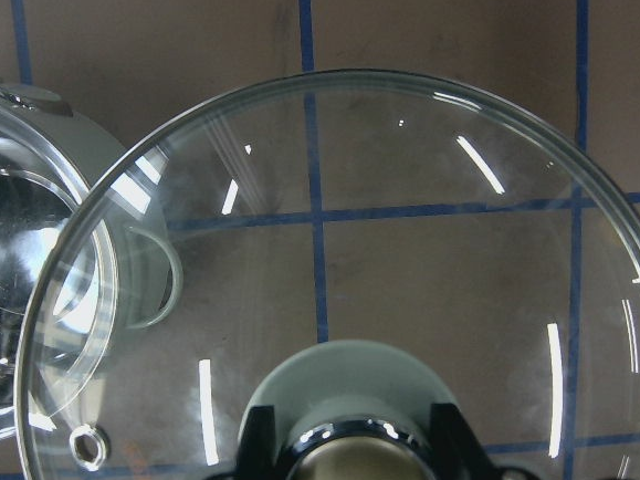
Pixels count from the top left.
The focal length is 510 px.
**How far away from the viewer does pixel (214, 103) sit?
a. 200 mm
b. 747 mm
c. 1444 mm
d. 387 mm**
a

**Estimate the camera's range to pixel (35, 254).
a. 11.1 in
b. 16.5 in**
b

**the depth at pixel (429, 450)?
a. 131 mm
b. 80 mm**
a

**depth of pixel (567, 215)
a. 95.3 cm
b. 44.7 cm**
b

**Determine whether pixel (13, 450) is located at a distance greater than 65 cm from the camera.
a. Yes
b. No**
b

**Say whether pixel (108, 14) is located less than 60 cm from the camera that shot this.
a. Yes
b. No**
a

